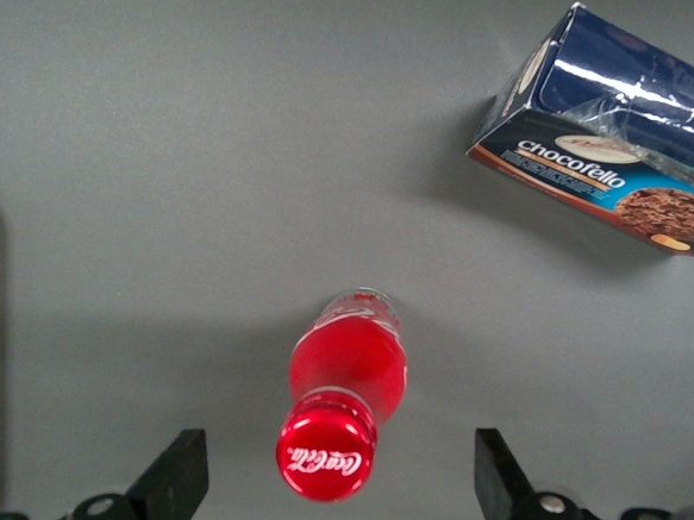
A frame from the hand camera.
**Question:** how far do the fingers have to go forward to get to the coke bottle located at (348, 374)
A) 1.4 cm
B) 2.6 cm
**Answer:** A

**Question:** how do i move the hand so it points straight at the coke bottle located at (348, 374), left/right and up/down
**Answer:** Right: 0.4 cm, then up: 1.7 cm

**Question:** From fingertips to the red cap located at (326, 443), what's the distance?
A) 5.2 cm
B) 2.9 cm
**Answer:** B

